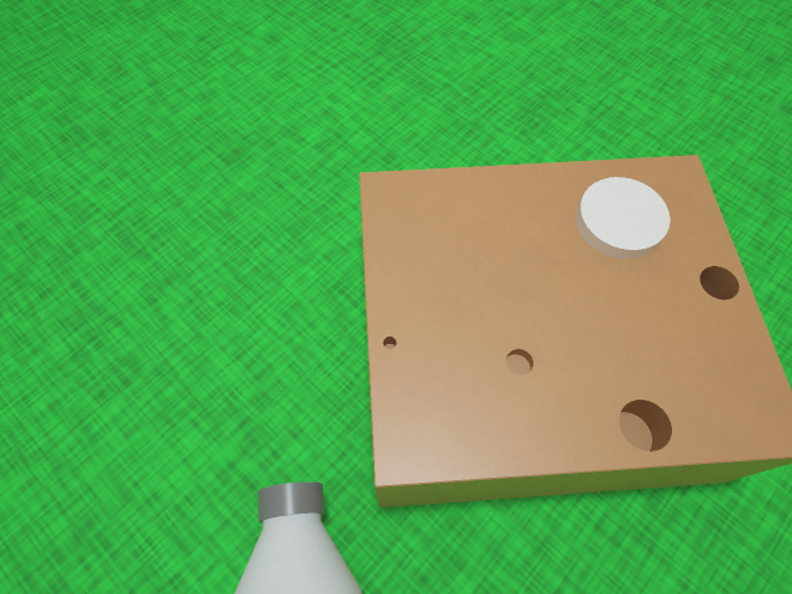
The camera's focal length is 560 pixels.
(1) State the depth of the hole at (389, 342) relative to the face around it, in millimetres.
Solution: 9
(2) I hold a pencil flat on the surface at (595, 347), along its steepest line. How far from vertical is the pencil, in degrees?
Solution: 90
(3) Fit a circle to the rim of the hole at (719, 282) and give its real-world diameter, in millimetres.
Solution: 18
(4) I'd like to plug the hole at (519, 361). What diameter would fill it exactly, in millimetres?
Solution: 12
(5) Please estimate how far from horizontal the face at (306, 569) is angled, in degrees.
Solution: 34
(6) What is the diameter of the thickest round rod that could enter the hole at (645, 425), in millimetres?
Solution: 21
